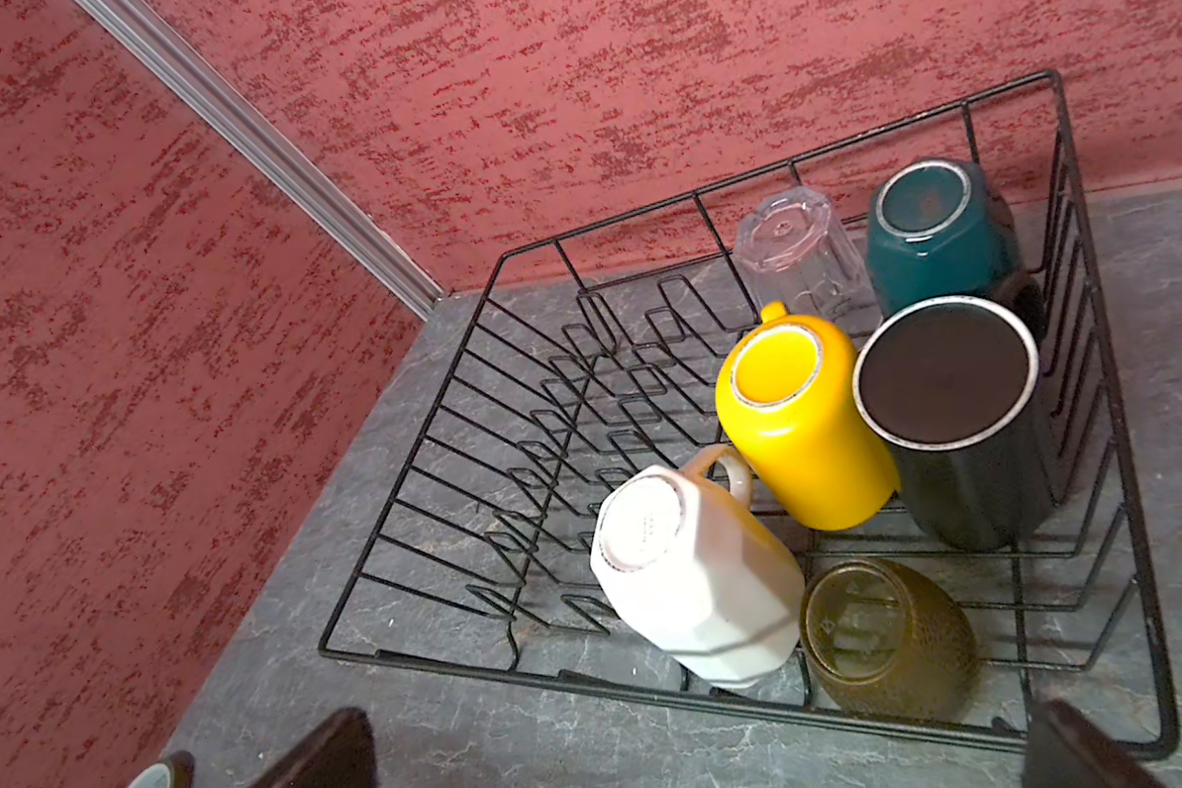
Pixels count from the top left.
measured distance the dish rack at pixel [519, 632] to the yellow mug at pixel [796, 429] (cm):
29.5
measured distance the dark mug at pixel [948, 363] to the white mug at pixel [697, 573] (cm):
14.3
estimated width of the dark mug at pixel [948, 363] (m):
0.066
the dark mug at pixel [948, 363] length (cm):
12.1
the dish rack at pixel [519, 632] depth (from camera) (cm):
50.0
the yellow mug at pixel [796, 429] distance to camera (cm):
32.8
